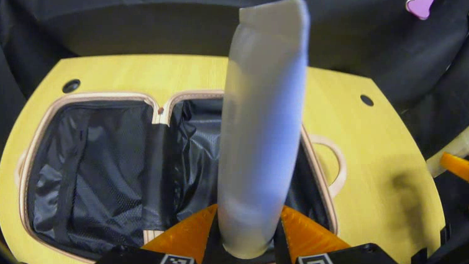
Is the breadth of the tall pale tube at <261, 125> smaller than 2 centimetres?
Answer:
no
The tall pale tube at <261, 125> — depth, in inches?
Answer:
approximately 2.9 inches
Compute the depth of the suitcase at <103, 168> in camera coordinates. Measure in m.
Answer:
approximately 0.198 metres
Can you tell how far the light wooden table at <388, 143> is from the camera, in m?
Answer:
approximately 0.428 metres
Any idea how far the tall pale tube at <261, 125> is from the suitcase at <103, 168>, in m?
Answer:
approximately 0.243 metres
